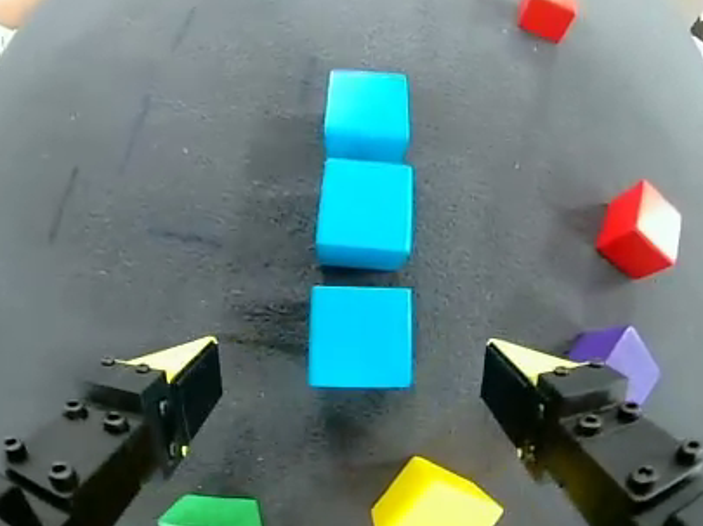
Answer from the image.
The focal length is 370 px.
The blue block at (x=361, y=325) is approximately 3cm in width.
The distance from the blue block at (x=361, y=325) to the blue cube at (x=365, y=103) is 8cm.
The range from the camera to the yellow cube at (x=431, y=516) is 8cm.
